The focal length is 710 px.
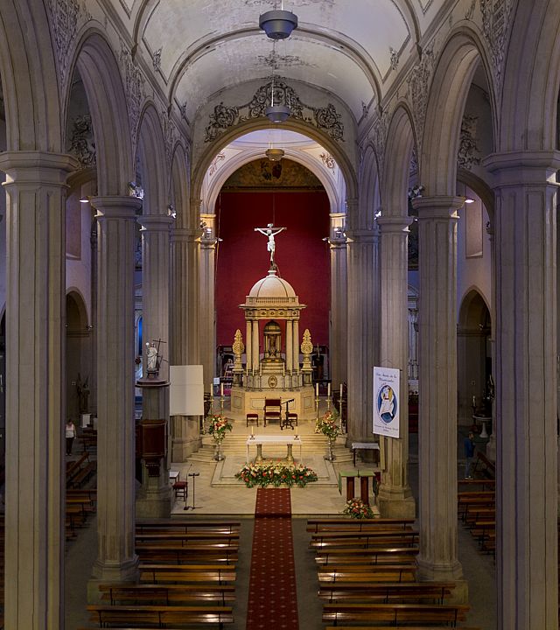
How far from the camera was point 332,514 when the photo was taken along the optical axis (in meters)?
14.6

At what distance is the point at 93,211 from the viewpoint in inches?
931

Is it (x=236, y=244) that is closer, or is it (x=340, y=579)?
(x=340, y=579)

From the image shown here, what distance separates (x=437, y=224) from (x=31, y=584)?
696 cm

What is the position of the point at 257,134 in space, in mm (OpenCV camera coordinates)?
(-781, -6324, 25000)

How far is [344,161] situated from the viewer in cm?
1883

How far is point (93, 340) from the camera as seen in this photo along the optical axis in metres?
23.1

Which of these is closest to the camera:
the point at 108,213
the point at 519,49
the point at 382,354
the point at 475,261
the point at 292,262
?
the point at 519,49

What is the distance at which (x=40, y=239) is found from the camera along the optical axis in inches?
285

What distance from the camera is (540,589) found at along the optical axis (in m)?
7.16

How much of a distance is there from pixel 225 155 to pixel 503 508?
20105 mm

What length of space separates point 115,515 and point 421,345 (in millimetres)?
5040

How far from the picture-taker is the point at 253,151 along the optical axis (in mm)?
25719

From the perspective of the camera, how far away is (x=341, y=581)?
9891 millimetres

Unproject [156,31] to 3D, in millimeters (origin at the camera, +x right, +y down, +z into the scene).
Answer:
(-2161, -4956, 12469)

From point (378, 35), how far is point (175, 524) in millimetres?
9469

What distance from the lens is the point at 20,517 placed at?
7191mm

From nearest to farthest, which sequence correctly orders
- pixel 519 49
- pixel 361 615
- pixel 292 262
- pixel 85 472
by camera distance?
pixel 519 49 → pixel 361 615 → pixel 85 472 → pixel 292 262

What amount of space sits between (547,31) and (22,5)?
16.8 ft

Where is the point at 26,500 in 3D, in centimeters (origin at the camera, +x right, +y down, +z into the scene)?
(-255, 187, 718)

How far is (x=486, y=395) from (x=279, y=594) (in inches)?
538

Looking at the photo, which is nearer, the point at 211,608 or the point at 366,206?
the point at 211,608

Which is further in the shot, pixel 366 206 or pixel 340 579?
pixel 366 206
